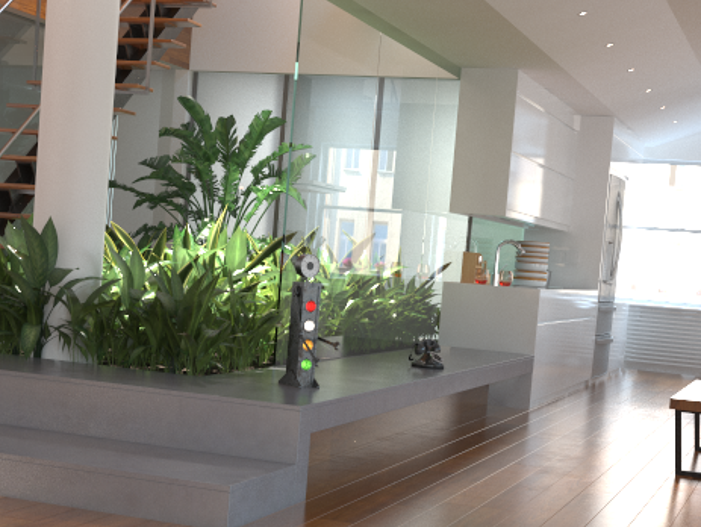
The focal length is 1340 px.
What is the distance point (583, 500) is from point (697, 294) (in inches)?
338

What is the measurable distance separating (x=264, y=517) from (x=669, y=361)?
31.9 feet

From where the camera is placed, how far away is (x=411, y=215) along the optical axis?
844 cm

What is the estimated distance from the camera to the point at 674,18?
8.32m

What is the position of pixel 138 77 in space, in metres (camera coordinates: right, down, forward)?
(-1.34, -1.17, 8.55)

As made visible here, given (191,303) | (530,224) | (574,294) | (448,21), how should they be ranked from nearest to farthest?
1. (191,303)
2. (448,21)
3. (574,294)
4. (530,224)

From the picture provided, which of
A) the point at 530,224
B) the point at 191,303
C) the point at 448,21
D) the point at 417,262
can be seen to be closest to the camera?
the point at 191,303

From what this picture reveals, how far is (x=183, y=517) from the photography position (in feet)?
14.5

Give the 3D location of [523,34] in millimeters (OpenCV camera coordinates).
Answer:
(980, -1298, 7761)

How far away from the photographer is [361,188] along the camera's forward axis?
750 cm

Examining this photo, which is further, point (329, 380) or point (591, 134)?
point (591, 134)

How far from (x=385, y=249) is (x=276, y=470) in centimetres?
336

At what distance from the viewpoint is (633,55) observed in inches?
358

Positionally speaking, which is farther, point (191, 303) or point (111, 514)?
point (191, 303)

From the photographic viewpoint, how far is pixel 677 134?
13246 mm

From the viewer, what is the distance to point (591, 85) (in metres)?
9.75

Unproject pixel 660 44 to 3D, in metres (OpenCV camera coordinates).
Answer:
(2.03, -1.43, 8.96)

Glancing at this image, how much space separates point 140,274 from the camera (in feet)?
20.1

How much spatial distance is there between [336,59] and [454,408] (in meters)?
2.45

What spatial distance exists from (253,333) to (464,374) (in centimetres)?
155

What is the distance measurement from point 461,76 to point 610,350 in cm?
415

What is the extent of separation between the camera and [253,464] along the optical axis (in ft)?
16.0
